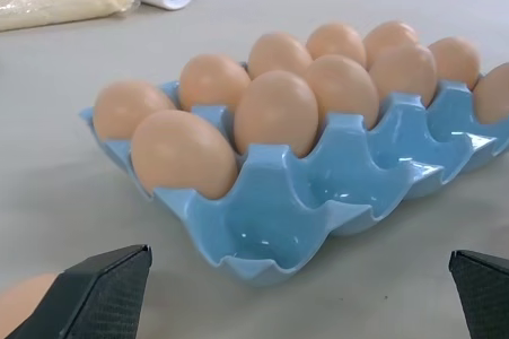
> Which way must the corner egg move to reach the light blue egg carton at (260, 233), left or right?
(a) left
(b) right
(b)
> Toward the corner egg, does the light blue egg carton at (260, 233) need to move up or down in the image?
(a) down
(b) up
(b)
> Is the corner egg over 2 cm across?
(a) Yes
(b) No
(a)
